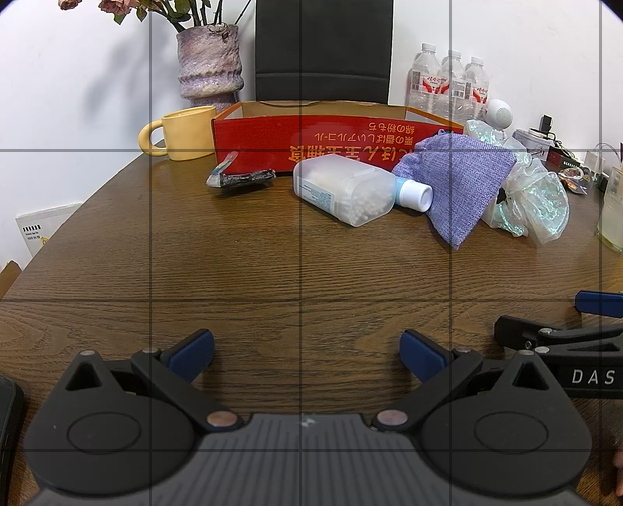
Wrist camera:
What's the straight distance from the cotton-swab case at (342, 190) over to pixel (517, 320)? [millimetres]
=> 166 millimeters
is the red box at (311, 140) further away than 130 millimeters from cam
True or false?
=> true
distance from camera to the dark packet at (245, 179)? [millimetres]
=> 289 millimeters
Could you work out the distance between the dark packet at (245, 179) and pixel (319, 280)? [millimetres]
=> 153 millimeters
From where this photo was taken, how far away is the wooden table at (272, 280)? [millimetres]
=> 199 millimeters
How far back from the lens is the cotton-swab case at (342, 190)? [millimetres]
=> 236 millimeters
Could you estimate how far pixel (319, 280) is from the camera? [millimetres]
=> 199 millimeters
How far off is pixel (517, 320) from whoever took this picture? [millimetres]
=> 133 millimeters
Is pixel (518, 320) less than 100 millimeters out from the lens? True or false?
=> false
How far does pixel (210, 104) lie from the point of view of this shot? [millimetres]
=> 478 millimeters
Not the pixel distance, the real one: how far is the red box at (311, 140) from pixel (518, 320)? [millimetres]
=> 276 millimeters
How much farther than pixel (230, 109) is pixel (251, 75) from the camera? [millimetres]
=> 153 millimeters
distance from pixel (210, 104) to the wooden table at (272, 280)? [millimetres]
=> 454 millimeters
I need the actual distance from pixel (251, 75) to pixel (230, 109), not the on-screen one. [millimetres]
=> 237 millimeters
